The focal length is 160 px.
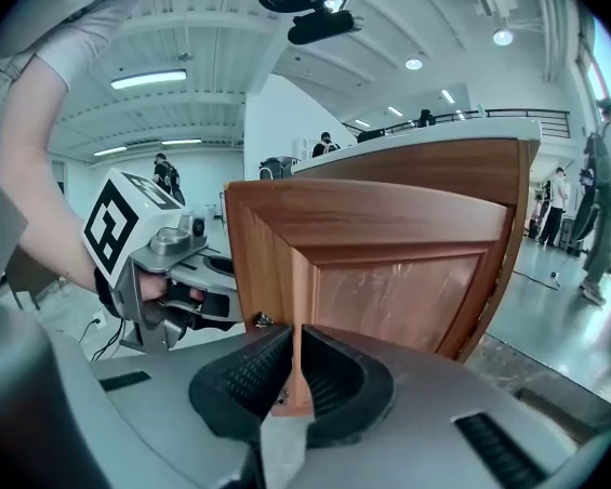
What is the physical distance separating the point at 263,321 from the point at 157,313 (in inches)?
4.12

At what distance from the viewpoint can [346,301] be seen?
0.12 meters

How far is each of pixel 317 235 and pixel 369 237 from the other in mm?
36

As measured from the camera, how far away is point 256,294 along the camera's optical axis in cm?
10.6

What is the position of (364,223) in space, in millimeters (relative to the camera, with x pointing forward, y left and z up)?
(107, -40, 14)

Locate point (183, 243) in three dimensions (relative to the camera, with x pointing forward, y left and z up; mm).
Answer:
(123, 109, 0)

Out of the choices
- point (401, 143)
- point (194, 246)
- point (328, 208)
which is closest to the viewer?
point (328, 208)

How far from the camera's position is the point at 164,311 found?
11.7cm

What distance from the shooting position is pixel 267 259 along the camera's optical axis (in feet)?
0.34

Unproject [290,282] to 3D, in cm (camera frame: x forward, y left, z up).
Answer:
(10.5, 1.0, -2.5)

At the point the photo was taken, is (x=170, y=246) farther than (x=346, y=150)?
No

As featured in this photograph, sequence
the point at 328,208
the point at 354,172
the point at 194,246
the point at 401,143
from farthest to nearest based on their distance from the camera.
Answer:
the point at 354,172 > the point at 401,143 > the point at 194,246 > the point at 328,208

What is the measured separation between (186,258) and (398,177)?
0.30 metres

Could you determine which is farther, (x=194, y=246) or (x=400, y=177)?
(x=400, y=177)

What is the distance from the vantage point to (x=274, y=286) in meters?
0.11

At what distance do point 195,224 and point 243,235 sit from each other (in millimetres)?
86

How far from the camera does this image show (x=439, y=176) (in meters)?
0.18

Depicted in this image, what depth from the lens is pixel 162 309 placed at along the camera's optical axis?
0.12 metres

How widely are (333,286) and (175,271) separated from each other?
0.397 feet

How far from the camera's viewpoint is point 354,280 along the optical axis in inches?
4.66

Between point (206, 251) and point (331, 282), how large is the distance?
0.426 ft

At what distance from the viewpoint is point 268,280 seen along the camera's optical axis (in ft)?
0.35

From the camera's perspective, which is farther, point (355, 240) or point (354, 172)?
point (354, 172)
